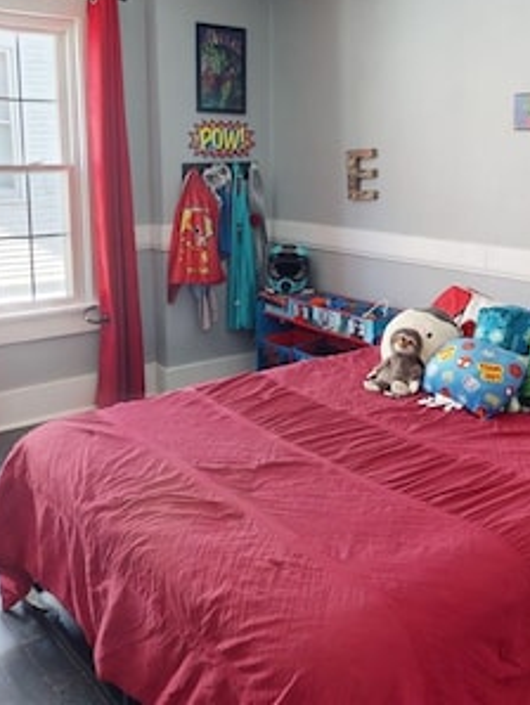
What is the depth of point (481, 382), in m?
2.514
